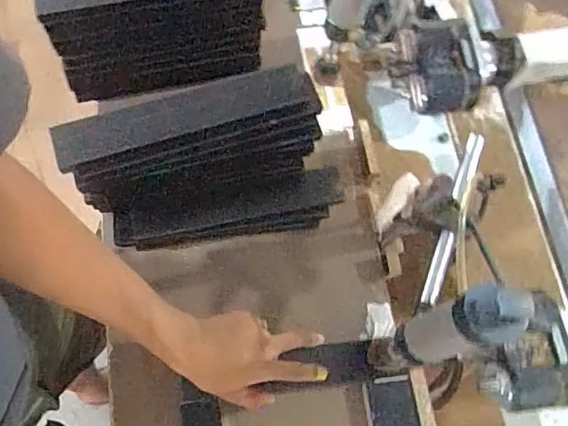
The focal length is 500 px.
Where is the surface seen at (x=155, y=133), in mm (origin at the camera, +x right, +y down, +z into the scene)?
(-140, -86, 532)

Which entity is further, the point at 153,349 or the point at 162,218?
the point at 162,218

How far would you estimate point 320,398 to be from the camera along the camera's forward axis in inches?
24.89

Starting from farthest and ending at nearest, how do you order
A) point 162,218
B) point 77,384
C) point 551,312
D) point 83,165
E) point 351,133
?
1. point 77,384
2. point 351,133
3. point 551,312
4. point 162,218
5. point 83,165

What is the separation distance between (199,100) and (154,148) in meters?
0.076

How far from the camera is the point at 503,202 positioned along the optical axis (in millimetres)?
1107

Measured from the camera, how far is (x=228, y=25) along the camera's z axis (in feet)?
2.216

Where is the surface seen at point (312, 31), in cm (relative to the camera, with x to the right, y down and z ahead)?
(4.2, -29.0, 82.9)

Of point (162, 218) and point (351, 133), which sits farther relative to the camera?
point (351, 133)

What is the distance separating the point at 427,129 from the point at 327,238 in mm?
278

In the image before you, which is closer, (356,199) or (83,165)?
(83,165)

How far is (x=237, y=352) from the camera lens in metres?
0.555

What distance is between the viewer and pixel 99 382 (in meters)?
1.328

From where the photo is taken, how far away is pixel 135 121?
537mm

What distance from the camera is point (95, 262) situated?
472 millimetres

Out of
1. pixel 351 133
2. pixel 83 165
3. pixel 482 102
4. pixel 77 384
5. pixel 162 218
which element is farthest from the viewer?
pixel 77 384

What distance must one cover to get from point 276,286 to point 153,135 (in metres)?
0.270

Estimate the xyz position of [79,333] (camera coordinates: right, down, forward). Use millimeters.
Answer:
(-286, 168, 659)

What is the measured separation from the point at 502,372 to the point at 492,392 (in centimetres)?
2.8

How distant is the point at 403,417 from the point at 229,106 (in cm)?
42.6

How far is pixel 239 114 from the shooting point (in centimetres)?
55.5

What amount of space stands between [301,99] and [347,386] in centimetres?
35.7

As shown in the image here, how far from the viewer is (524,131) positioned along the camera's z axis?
2.761 ft
